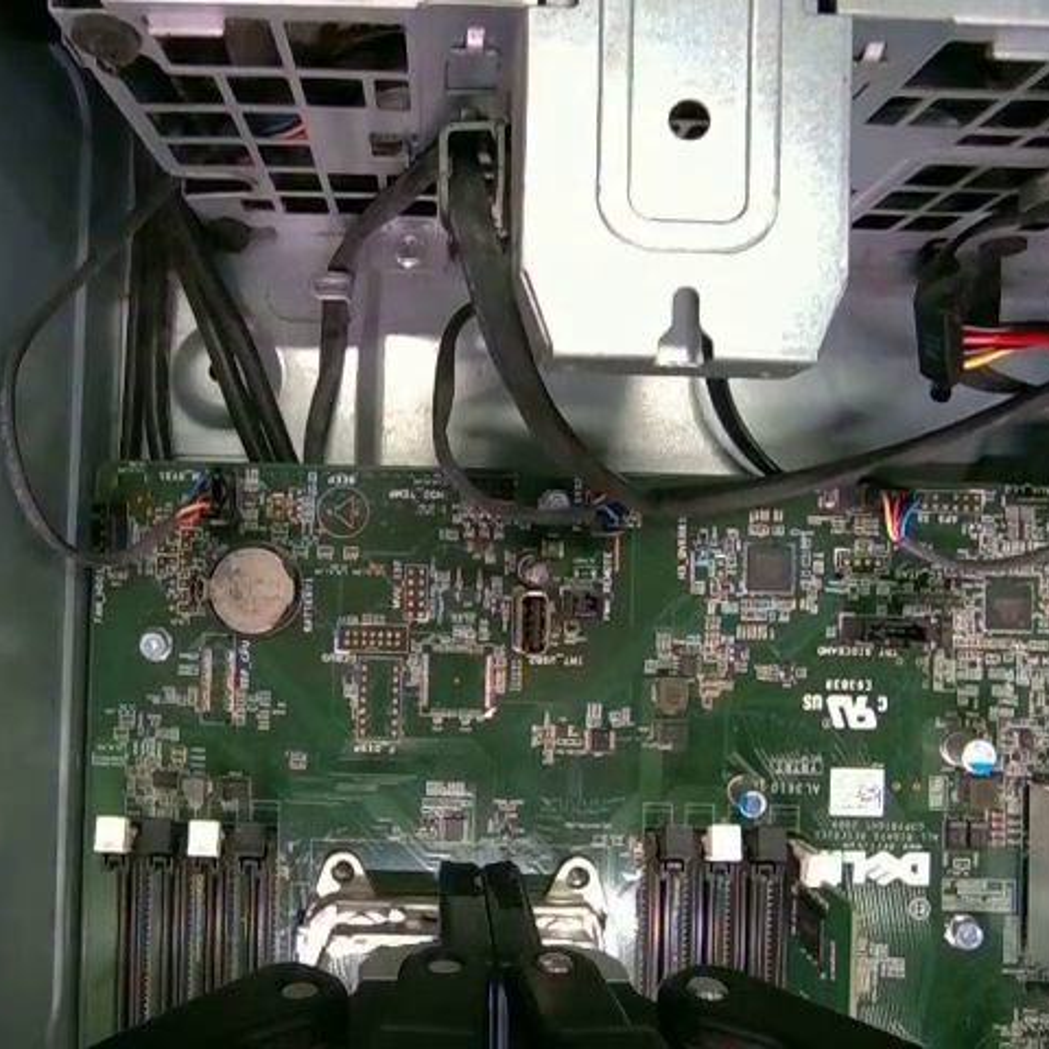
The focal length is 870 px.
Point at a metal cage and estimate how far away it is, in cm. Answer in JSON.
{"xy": [682, 175], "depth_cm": 12.6}
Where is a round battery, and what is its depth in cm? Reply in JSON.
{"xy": [254, 586], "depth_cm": 20.1}
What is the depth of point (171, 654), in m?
0.207
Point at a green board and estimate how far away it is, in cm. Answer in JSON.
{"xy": [455, 720], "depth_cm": 20.6}
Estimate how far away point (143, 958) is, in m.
0.202
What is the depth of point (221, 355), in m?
0.217
